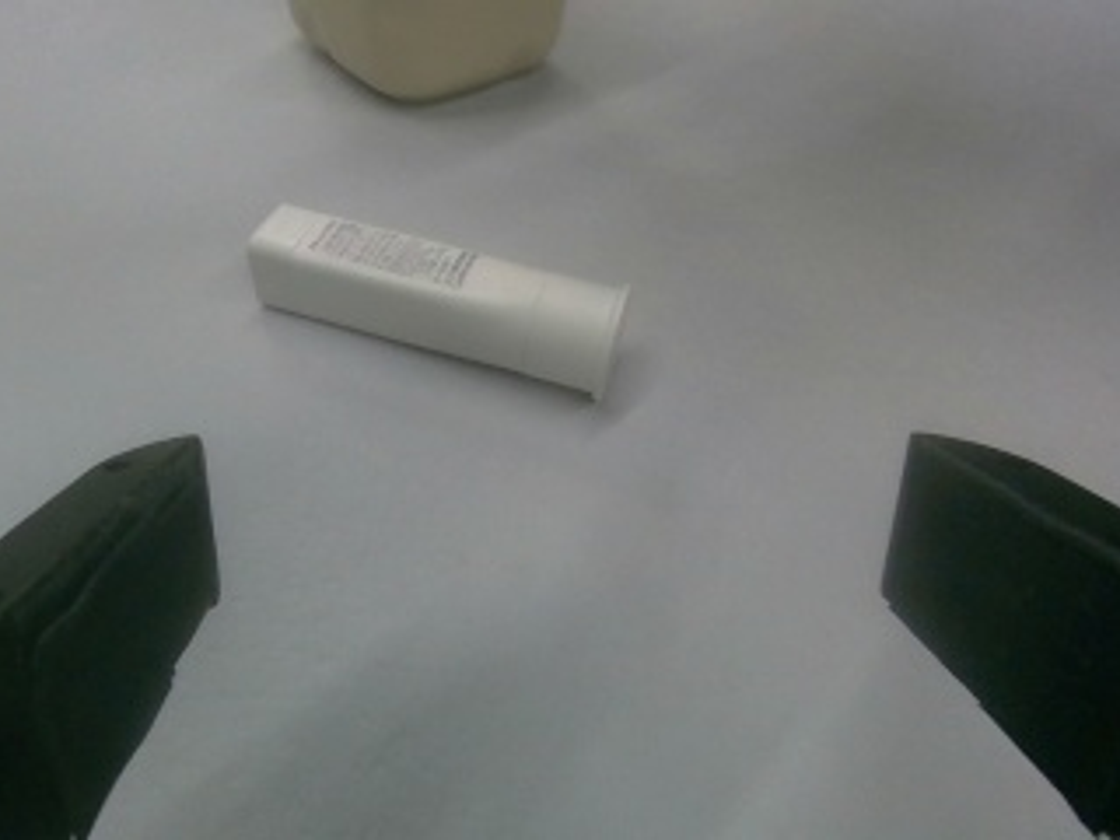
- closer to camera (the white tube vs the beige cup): the white tube
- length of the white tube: 0.088 meters
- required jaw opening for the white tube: 0.024 meters
